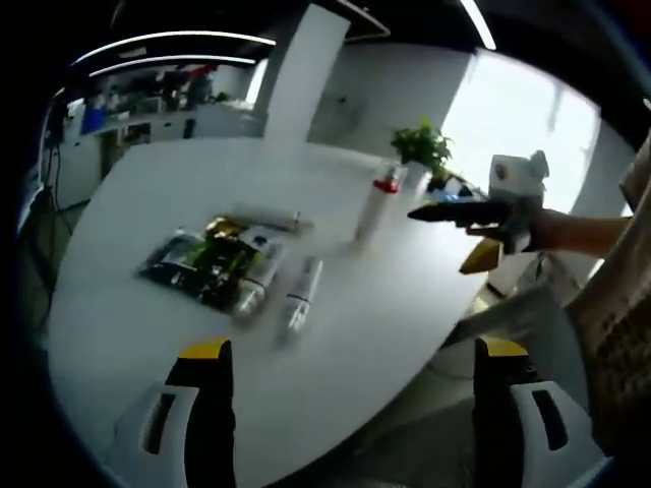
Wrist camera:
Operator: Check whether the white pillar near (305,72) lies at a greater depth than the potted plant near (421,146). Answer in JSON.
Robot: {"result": true}
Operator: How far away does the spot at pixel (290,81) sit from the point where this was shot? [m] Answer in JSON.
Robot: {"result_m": 1.975}
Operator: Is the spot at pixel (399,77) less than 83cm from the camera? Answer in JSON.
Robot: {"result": false}
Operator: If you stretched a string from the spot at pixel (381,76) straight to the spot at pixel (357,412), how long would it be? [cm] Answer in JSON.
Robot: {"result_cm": 323.9}
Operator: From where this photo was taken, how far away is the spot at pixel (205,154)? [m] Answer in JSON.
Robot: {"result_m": 0.590}
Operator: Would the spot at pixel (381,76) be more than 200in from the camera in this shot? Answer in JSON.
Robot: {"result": false}
